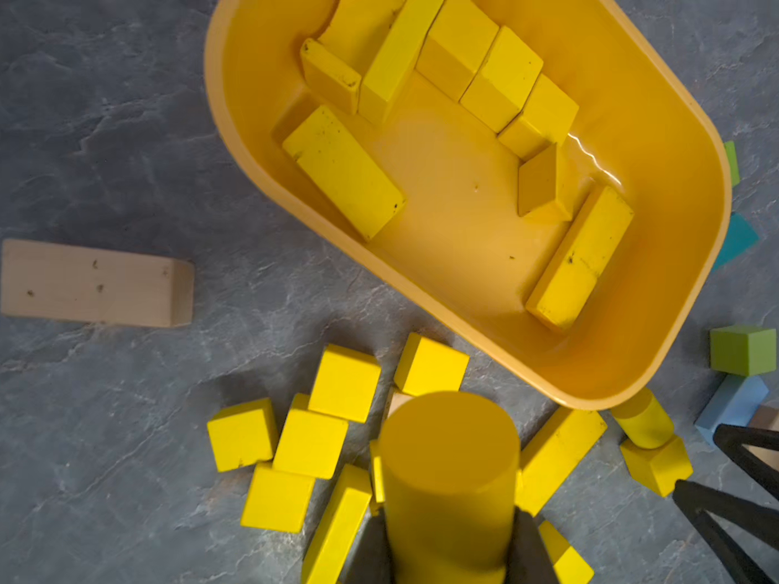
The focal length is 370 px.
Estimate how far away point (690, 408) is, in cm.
29.7
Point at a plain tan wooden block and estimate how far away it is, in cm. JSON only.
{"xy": [60, 282], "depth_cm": 15.3}
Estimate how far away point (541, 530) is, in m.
0.258
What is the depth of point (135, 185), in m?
0.182
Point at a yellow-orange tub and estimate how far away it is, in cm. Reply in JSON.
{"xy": [462, 256], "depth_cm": 23.0}
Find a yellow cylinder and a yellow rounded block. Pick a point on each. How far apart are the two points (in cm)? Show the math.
Yellow cylinder: at (447, 438), depth ≈ 7.4 cm
Yellow rounded block: at (643, 418), depth ≈ 24.7 cm
Difference in the image plane ≈ 13.8 cm
Depth difference = 24.7 − 7.4 = 17.3 cm
Straight-line distance = √(difference in the image plane² + depth difference²) = √(13.8² + 17.3²) = 22.1 cm
